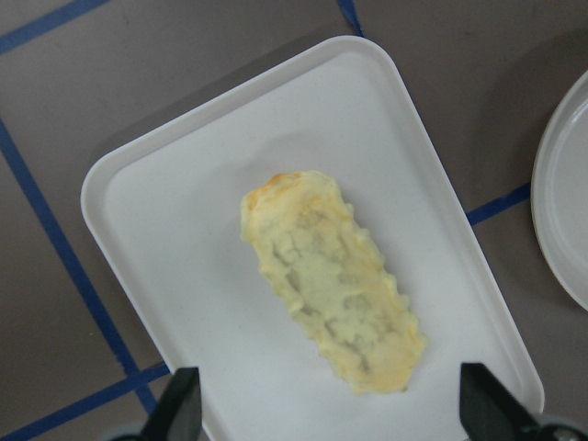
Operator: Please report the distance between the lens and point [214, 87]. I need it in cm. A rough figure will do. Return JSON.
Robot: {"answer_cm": 28}
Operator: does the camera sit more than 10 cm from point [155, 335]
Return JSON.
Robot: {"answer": true}
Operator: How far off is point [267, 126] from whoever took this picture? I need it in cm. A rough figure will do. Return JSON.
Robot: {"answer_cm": 28}
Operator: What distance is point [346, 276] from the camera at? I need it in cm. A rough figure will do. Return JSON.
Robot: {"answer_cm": 25}
